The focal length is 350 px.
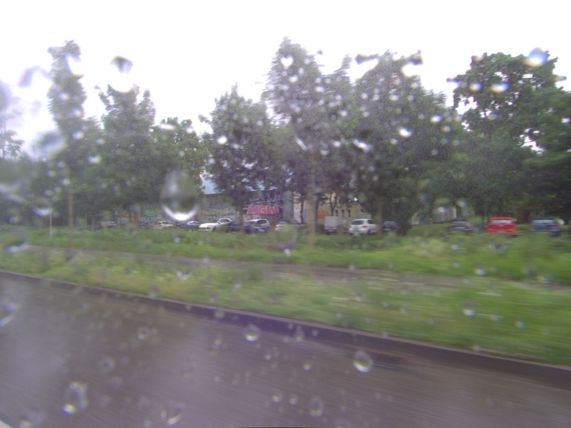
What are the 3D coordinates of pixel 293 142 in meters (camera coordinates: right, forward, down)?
(0.26, 11.66, -2.28)

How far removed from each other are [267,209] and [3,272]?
36327mm

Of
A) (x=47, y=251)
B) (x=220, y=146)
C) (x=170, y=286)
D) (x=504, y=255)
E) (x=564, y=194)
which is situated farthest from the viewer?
(x=564, y=194)

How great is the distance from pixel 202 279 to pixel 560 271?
26.6 ft

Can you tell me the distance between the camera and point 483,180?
1216 inches

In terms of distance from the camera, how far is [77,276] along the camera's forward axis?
332 inches

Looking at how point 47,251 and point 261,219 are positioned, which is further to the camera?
point 261,219

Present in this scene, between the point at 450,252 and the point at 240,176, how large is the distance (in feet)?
47.7

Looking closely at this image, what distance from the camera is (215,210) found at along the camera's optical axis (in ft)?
167

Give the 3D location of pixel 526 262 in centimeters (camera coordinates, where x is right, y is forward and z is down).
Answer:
(589, 872, 115)

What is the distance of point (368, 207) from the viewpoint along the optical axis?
34534 millimetres

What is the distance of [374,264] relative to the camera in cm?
1035

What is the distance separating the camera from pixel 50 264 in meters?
9.79

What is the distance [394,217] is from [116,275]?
1197 inches

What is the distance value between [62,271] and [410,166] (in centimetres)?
1538

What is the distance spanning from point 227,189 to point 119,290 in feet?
52.9

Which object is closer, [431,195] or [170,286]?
[170,286]

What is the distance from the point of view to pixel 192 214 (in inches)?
2109

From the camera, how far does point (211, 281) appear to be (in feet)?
23.8

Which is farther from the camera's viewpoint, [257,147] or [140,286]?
[257,147]

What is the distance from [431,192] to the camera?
3428 cm

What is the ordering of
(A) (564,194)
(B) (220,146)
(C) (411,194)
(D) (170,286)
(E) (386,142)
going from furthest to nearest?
(C) (411,194), (A) (564,194), (B) (220,146), (E) (386,142), (D) (170,286)

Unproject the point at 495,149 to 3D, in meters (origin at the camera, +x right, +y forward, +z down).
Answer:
(17.75, 30.22, -5.26)
